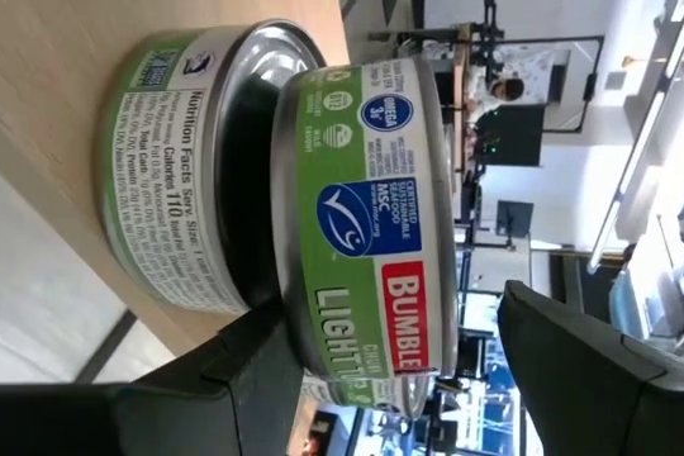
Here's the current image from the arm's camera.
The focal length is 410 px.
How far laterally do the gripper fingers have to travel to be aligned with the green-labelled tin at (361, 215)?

1.1 cm to the left

